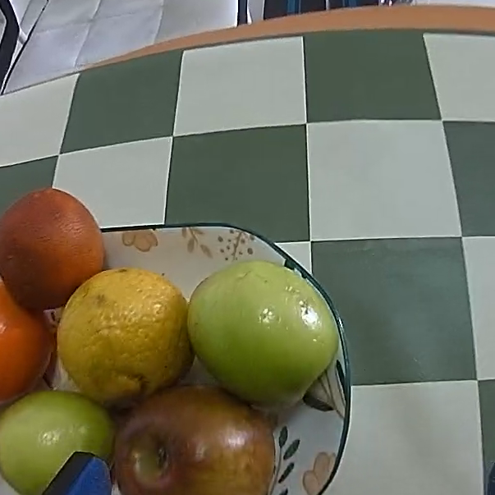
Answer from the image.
The green fruit seen at (261, 329) width? In inches, please. about 2.2 inches
Camera distance of the oval patterned plate? In inches, please. about 8.4 inches
Camera-to-dark red apple seen at (193, 451) range? In inches, please. about 6.7 inches
what is distance of the green fruit seen at (261, 329) to the camera
In inches, please. about 7.2 inches
